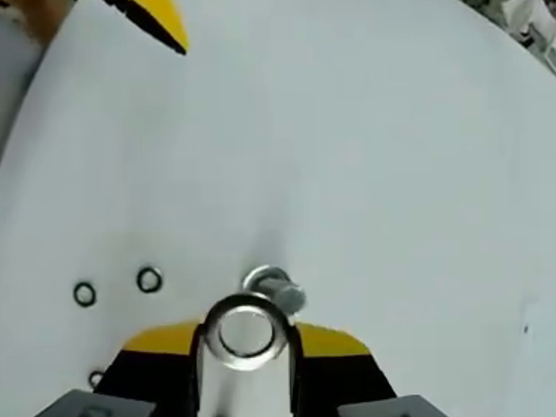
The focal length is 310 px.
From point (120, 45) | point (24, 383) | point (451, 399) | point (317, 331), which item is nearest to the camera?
point (317, 331)

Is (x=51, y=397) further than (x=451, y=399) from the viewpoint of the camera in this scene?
No

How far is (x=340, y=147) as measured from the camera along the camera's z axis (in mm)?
254

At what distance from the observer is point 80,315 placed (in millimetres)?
183

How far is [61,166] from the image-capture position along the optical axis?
195 millimetres

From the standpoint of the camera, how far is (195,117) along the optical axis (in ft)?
0.75

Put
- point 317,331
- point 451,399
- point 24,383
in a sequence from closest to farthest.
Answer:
point 317,331 < point 24,383 < point 451,399

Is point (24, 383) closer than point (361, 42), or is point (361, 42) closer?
point (24, 383)

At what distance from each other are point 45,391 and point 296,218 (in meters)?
0.24

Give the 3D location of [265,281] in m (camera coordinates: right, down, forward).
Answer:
(-0.007, 0.047, 0.197)

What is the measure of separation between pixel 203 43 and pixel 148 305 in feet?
0.71

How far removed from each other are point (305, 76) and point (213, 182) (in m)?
0.13

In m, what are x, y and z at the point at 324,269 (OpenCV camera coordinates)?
(0.036, 0.046, 0.234)

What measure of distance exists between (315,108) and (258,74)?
0.185 ft

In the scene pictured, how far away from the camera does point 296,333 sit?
0.11 meters

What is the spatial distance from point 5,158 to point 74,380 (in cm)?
18.7

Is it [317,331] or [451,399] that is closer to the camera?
[317,331]

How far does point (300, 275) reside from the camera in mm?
228

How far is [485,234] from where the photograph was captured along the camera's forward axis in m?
0.29

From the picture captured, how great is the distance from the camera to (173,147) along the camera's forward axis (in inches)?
8.64

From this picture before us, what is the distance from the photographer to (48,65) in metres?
0.20

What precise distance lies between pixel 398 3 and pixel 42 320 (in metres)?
0.50

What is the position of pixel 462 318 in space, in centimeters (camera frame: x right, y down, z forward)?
(18.8, 11.1, 26.3)
